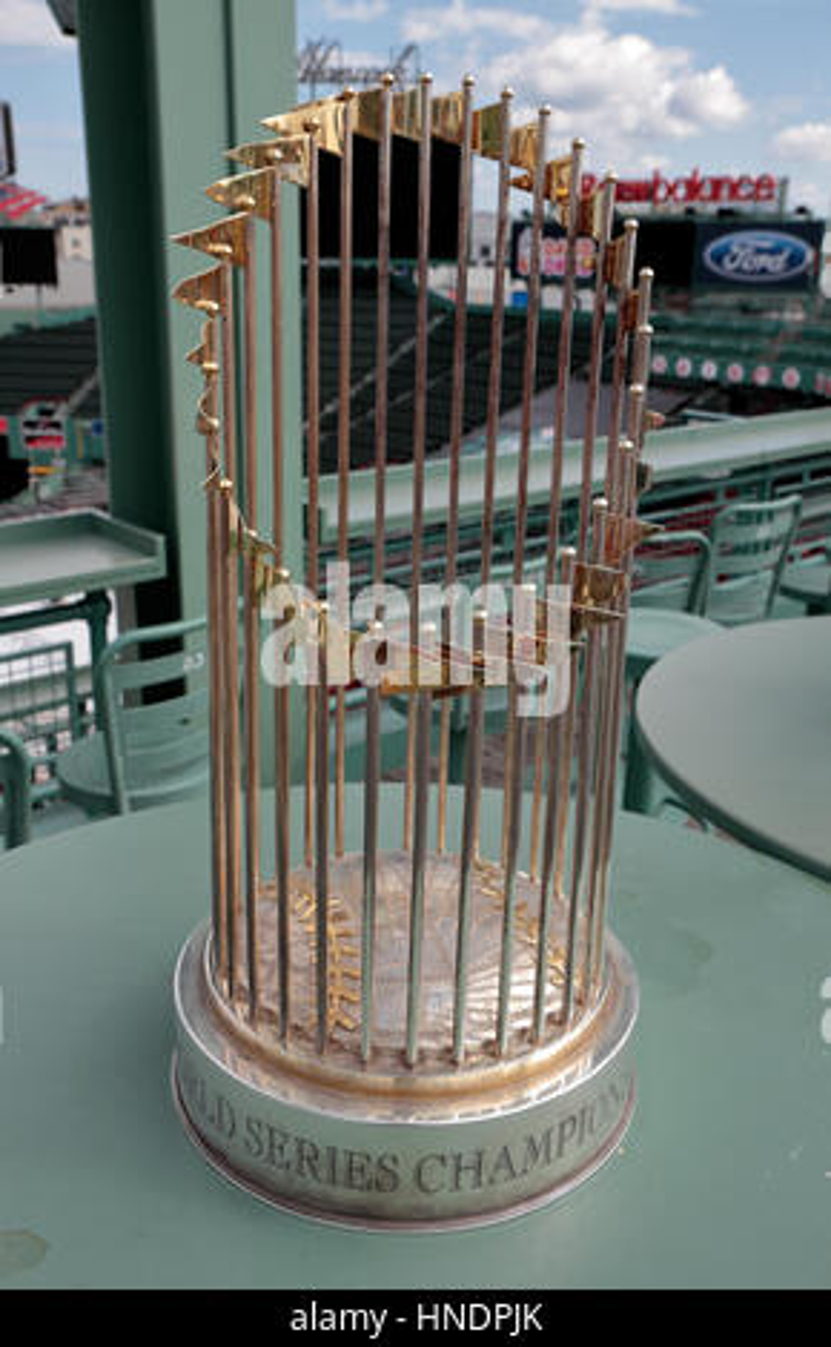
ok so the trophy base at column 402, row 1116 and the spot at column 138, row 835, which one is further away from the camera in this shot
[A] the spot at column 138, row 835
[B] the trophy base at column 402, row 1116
A
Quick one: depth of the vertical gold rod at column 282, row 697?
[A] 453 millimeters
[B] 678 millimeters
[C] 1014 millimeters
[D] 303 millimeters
C
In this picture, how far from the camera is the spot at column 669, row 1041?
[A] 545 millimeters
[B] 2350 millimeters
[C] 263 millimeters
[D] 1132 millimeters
D
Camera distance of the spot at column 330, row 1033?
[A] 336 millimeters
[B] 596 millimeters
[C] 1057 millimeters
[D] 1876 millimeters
C
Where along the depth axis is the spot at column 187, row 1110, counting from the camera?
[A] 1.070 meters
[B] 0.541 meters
A
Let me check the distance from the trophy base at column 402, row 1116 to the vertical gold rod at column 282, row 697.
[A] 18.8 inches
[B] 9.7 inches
B
